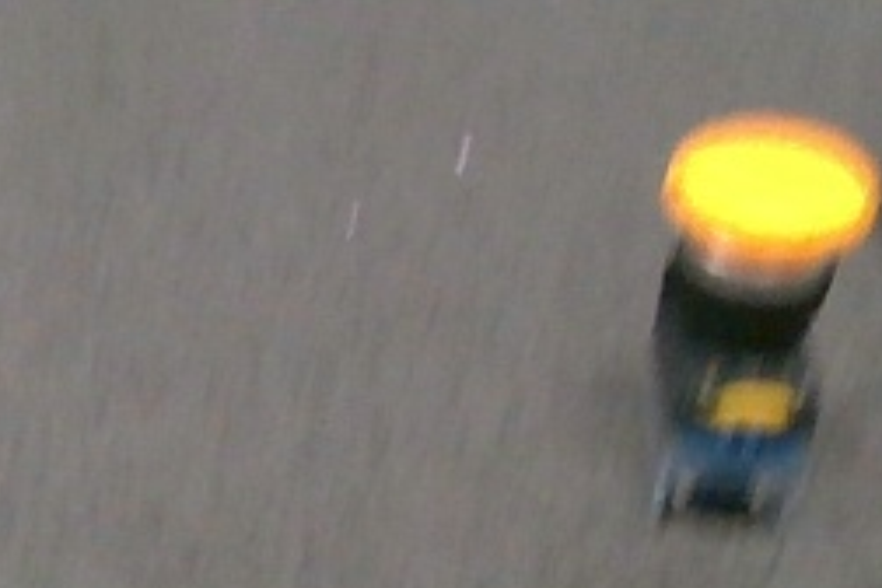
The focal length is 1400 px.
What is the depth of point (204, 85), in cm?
45.6
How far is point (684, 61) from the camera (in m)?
0.458
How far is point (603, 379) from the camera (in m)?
0.328
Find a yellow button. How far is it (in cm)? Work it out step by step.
Pixel: (768, 190)
Endpoints: (668, 177), (876, 207)
Span in pixels = √((876 - 668)² + (207 - 177)²) = 210 px
Real span ≈ 3.7 cm
Distance from the camera = focal length × real span / span in pixels = 1400 × 3.7 / 210 = 24.7 cm
